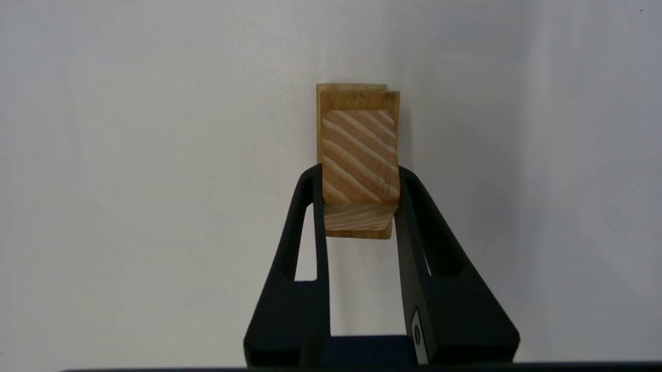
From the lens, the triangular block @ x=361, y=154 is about 11.3 cm away.
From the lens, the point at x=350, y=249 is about 18.9 cm away.
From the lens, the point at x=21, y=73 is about 17.9 cm away.
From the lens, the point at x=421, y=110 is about 16.0 cm away.
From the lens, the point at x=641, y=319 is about 18.2 cm away.
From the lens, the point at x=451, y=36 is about 14.8 cm away.
